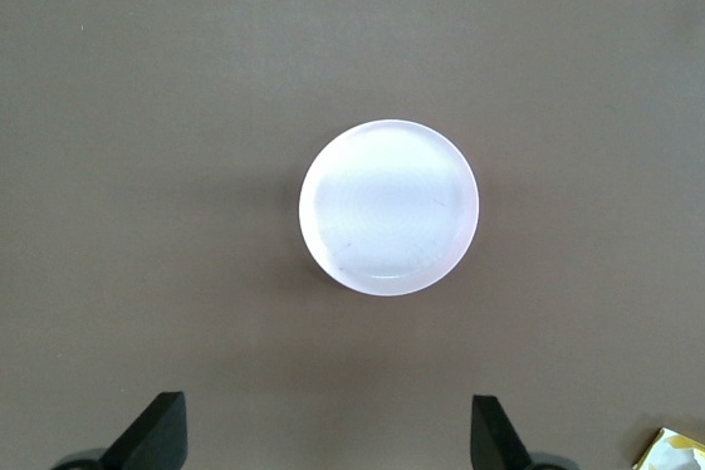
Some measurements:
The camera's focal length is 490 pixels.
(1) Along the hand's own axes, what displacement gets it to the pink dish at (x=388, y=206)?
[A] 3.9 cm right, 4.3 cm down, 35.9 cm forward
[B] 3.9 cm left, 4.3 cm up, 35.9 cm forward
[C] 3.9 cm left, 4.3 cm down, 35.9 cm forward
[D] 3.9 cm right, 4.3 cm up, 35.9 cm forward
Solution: D
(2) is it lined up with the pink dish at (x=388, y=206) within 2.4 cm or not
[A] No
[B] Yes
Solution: A
